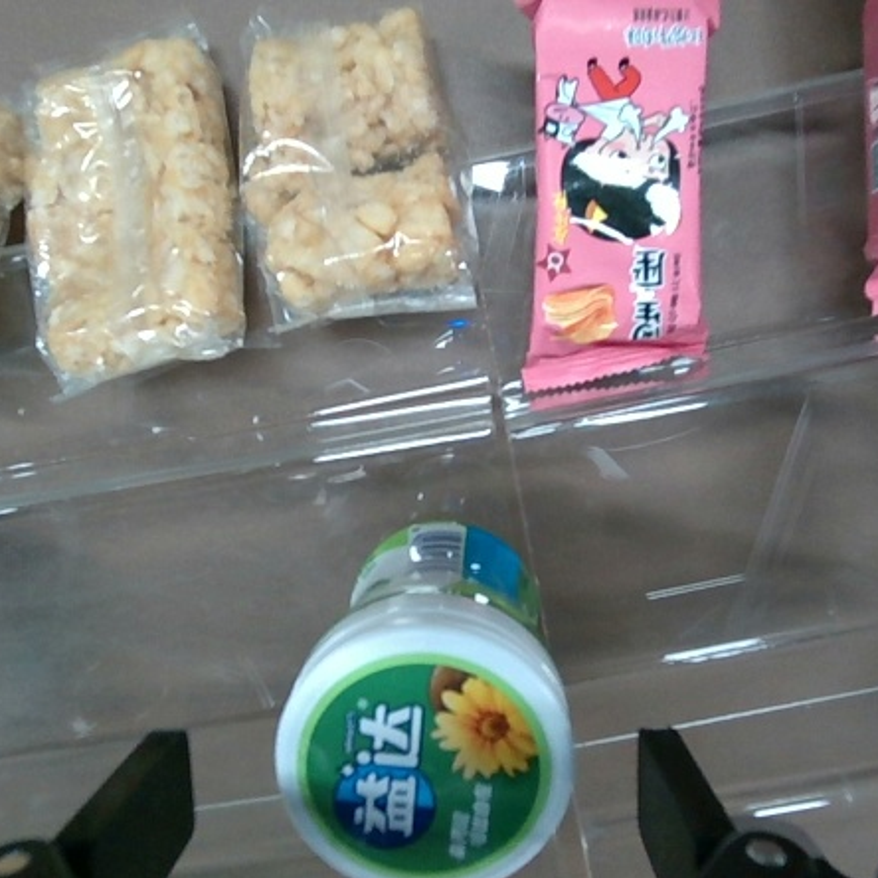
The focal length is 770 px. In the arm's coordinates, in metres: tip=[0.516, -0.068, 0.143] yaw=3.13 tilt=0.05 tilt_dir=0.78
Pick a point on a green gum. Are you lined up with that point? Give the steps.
Green gum: at (428, 746)
Where the gripper would land: (421, 737)
Gap right in the image ≈ 0.003 m
Gap up in the image ≈ 0.008 m
Image right, in the arm's axes = (cos(yaw), sin(yaw)) = (cos(3.13), sin(3.13)) = (-1.000, 0.012)
Image up, in the arm's axes = (-sin(yaw), cos(yaw)) = (-0.012, -1.000)
Move = gap right · image right + gap up · image up = 0.003 · (-1.000, 0.012) + 0.008 · (-0.012, -1.000) = (-0.003, -0.008) m
Target = tip + move = (0.516, -0.068) + (-0.003, -0.008) = (0.513, -0.076) m
Length of the move = √((-0.003)² + (-0.008)²) = 0.009 m
Lined up (within 0.02 m)? 0.009 < 0.02, so yes
